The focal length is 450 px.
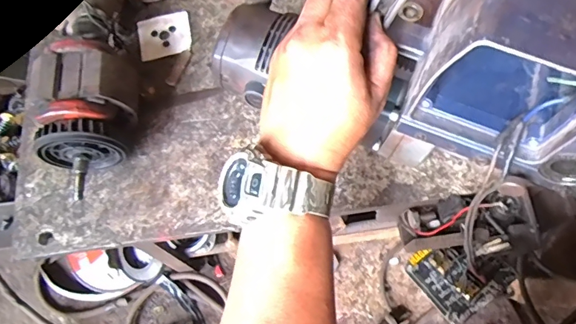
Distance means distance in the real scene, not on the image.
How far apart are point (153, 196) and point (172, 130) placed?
2.86 inches

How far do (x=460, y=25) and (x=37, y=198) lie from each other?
15.82 inches

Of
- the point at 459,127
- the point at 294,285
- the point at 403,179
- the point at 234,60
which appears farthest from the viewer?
the point at 403,179

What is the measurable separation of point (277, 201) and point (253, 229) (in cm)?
2.7

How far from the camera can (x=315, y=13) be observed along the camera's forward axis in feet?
0.96

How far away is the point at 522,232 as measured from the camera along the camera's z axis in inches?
15.99

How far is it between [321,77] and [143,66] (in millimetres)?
279

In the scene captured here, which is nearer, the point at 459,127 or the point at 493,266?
the point at 459,127

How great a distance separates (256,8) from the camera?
0.41 meters

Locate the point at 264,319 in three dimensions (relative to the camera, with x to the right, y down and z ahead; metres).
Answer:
(-0.014, 0.090, 0.255)

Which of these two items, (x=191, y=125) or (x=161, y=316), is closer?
(x=191, y=125)

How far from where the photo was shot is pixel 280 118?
29.9cm

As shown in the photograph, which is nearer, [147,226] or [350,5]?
[350,5]

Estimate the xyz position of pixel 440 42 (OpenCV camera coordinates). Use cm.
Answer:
(9.8, -7.7, 28.7)

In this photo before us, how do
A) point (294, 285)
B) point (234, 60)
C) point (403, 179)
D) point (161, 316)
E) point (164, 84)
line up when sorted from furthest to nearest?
point (161, 316)
point (164, 84)
point (403, 179)
point (234, 60)
point (294, 285)

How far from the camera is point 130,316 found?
66.7 cm

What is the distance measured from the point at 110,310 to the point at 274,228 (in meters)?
0.51

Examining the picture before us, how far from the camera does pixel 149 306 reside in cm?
67.5

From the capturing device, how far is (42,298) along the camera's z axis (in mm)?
679

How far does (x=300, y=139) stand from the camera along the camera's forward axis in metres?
0.29

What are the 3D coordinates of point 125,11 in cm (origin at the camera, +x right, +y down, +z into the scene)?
(-18.5, -17.1, 50.8)

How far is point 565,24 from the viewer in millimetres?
248

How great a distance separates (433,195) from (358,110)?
181 mm
